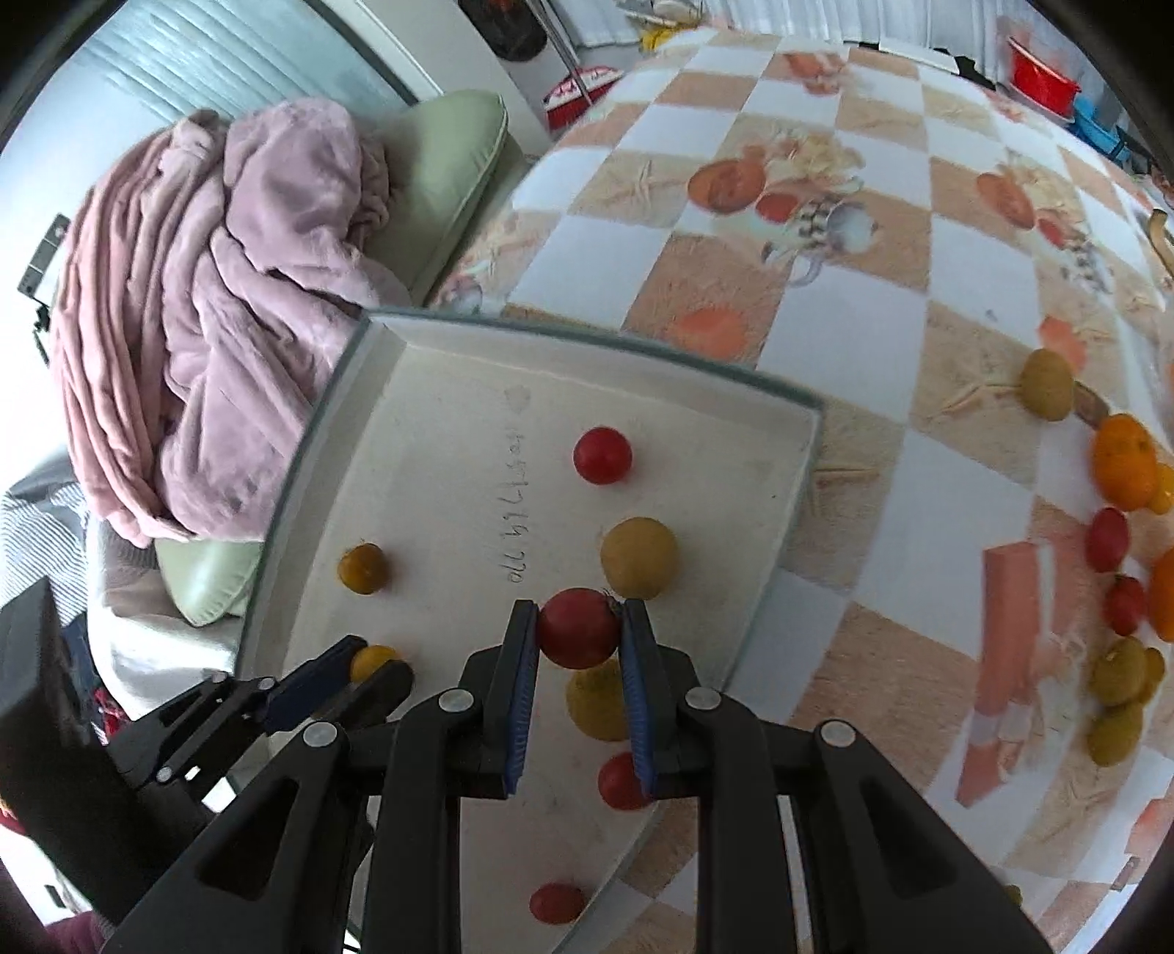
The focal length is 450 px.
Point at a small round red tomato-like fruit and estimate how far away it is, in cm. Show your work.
Location: (601, 455)
Edge pixels: (573, 455), (632, 455)
Span in pixels = 632 − 573 = 59 px
Physical span ≈ 2.0 cm
Depth = focal length × physical span ÷ span in pixels = 450 × 2.0 ÷ 59 = 15.3 cm
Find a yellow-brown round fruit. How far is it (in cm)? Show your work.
Location: (637, 555)
Edge pixels: (600, 558), (678, 558)
Span in pixels = 678 − 600 = 78 px
Physical span ≈ 2.4 cm
Depth = focal length × physical span ÷ span in pixels = 450 × 2.4 ÷ 78 = 13.8 cm
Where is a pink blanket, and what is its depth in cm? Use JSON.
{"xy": [218, 273], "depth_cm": 34.5}
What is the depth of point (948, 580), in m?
0.110
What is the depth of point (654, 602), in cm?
14.6
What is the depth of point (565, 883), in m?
0.129
